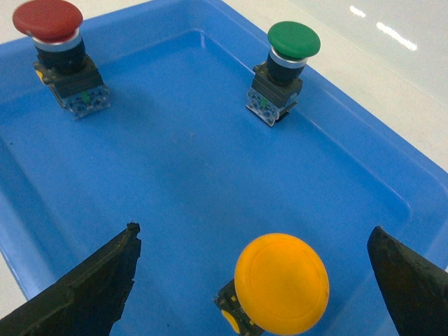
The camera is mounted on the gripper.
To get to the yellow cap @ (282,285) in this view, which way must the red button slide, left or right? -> Right
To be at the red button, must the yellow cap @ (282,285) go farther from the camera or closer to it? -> Farther
